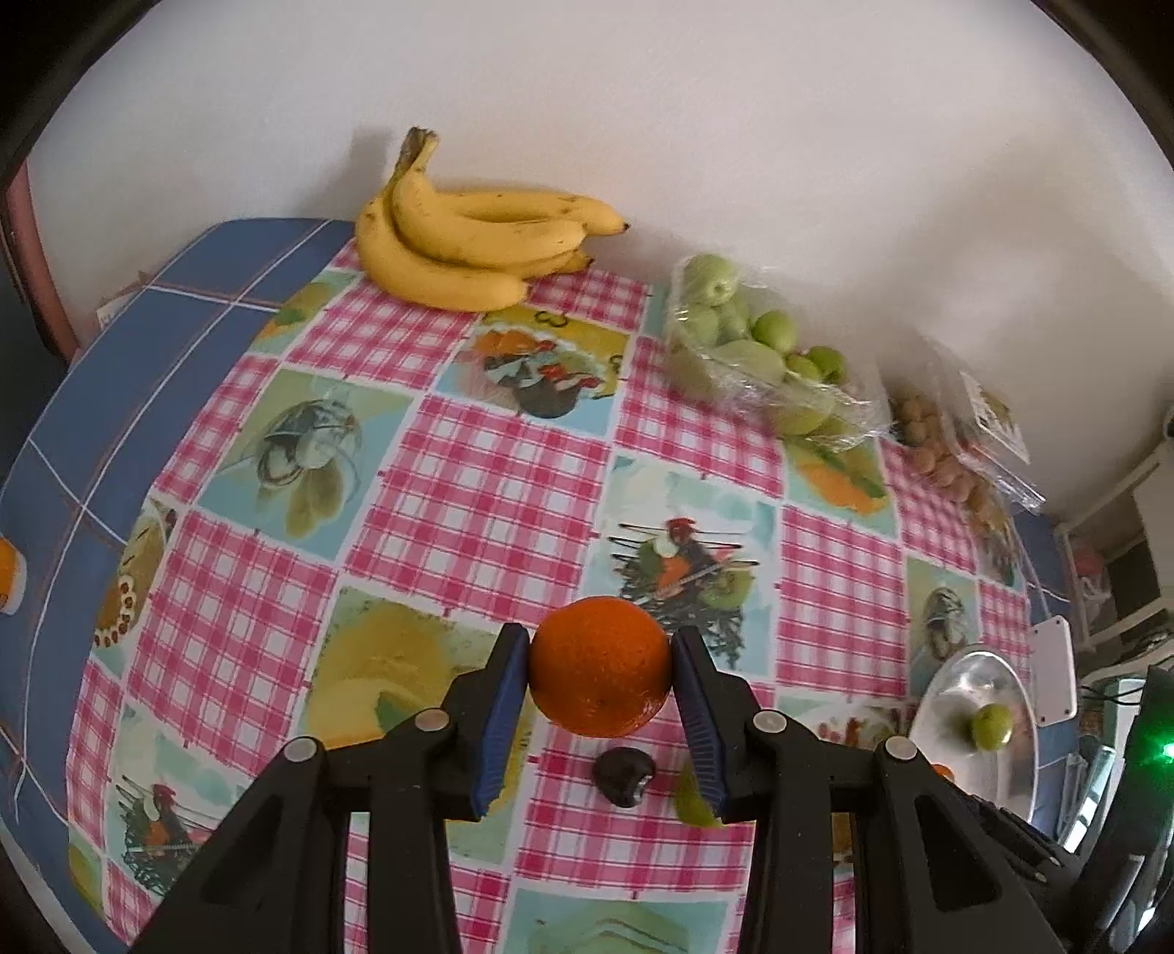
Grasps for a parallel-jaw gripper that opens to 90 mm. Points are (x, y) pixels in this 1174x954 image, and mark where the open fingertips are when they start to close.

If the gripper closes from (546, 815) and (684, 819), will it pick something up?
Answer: No

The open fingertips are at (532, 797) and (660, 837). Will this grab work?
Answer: No

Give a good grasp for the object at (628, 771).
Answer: [[598, 820], [636, 727]]

